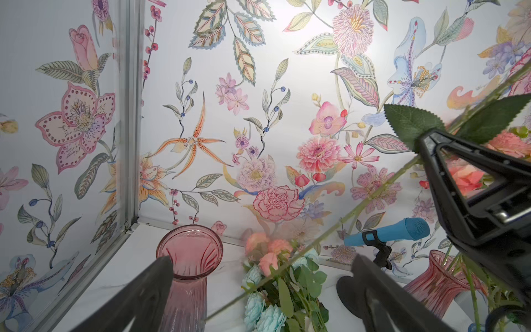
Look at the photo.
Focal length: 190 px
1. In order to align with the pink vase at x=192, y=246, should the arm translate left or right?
Left.
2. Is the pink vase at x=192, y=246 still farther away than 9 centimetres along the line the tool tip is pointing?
Yes.
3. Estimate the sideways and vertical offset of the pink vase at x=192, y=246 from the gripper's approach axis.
Left by 11.8 centimetres / down by 17.2 centimetres.
